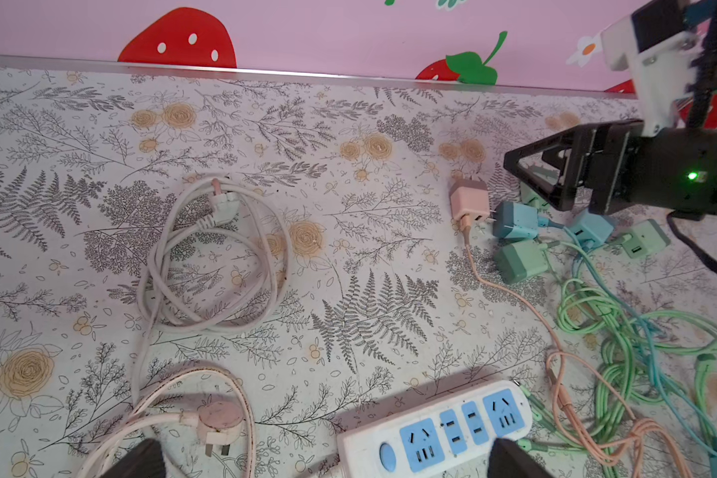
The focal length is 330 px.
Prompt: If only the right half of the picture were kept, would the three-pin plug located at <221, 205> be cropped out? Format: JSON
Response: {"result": "yes"}

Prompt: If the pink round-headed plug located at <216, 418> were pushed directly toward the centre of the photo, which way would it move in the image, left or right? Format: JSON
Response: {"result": "right"}

